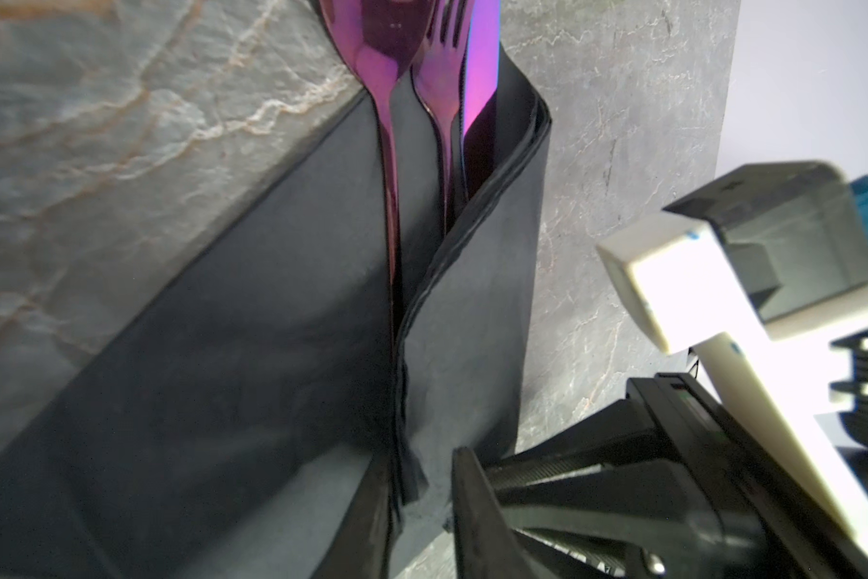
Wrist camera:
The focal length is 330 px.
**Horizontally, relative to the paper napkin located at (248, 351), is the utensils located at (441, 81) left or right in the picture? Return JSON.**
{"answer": "right"}

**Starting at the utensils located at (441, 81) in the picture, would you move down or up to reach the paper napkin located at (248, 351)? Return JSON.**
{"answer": "down"}

